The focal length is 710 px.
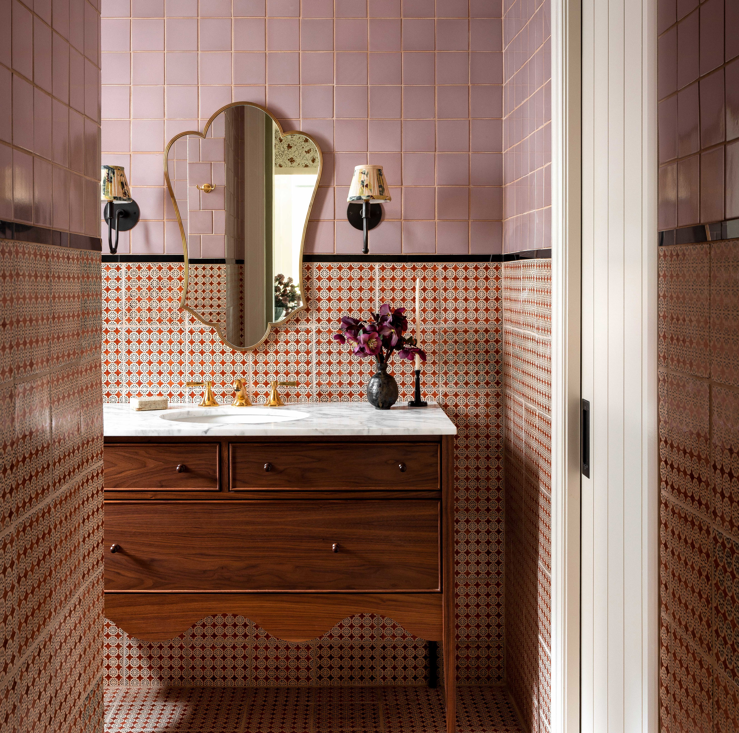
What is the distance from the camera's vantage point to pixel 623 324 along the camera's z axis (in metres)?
1.46

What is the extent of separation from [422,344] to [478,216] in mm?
521

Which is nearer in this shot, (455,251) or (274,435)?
(274,435)

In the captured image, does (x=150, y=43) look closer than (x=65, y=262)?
No

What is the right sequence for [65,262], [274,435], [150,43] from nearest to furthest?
1. [65,262]
2. [274,435]
3. [150,43]

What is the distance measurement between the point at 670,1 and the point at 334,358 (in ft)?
5.79

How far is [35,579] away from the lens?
0.90 m

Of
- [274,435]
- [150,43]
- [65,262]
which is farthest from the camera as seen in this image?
[150,43]

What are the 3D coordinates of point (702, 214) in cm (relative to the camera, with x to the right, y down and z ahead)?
(48, -22, 103)

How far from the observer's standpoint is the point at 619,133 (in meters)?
1.46

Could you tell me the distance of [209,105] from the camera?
104 inches

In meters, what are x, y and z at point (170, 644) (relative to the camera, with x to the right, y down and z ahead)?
(-0.76, 1.05, 2.70)

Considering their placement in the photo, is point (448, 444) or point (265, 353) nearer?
point (448, 444)

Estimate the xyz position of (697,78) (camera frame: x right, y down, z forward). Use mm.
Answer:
(480, -421, 1041)

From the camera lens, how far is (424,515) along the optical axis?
2182 mm

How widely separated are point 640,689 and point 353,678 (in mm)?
1602

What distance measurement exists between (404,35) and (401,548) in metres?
1.83

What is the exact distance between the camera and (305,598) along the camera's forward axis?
7.23 ft

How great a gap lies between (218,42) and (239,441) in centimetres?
149

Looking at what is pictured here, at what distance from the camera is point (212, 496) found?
7.19 ft

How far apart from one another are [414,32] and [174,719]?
259 cm

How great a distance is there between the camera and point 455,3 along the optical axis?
2623 millimetres

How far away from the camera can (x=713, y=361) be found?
0.99 meters
